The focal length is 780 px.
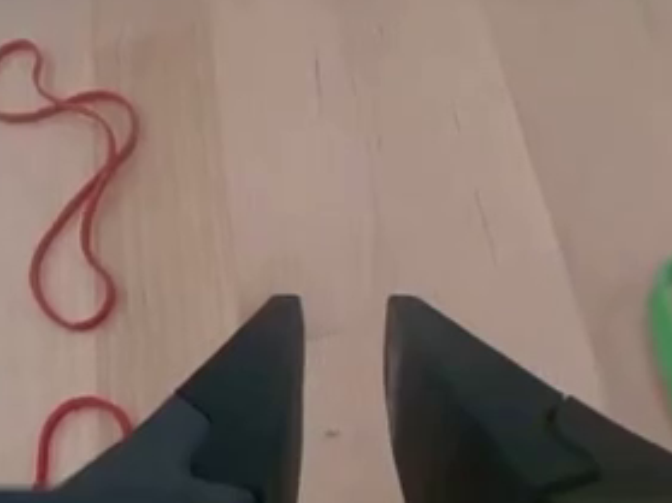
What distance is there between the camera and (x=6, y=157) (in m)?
0.275

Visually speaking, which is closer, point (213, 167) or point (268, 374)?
point (268, 374)

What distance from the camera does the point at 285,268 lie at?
9.40 inches

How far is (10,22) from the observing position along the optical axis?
0.303 meters

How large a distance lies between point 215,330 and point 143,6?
139 millimetres

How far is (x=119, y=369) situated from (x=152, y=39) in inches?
4.97

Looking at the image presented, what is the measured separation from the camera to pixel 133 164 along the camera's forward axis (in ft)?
0.867

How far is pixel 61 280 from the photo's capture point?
0.819 feet

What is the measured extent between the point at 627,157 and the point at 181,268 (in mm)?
137

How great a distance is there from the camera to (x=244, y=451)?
66mm

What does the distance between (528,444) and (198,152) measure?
0.681 feet

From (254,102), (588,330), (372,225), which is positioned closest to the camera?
(588,330)

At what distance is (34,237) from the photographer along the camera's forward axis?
0.258 metres

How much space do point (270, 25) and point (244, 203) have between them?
0.238 ft

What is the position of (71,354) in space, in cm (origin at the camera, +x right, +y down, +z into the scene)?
(-8.3, 3.2, 23.8)

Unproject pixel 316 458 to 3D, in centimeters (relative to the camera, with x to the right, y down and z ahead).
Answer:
(-0.6, 5.5, 21.4)

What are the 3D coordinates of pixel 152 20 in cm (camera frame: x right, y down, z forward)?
(-7.0, -8.8, 29.0)

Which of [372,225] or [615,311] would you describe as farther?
[372,225]

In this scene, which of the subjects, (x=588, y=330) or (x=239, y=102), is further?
(x=239, y=102)

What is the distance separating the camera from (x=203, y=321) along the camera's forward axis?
0.236 metres

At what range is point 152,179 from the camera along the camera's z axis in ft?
0.853

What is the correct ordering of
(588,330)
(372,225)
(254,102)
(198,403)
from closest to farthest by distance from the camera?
(198,403) → (588,330) → (372,225) → (254,102)

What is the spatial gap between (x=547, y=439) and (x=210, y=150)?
20.6 cm
